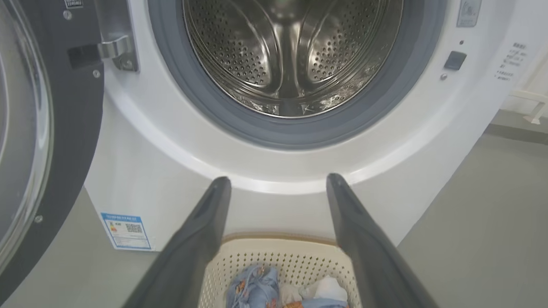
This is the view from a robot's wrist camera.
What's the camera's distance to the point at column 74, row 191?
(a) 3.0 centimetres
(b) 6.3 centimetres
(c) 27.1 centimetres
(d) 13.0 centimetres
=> (c) 27.1 centimetres
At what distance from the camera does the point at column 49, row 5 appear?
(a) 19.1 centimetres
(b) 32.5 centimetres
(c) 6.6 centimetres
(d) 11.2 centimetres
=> (a) 19.1 centimetres
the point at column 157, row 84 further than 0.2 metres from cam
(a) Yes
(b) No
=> (a) Yes
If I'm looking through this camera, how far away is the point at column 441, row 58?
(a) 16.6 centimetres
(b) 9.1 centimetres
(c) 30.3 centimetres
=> (c) 30.3 centimetres
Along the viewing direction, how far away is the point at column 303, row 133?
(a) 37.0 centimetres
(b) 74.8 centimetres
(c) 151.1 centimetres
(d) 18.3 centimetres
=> (a) 37.0 centimetres
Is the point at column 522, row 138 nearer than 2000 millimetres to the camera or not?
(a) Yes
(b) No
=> (a) Yes
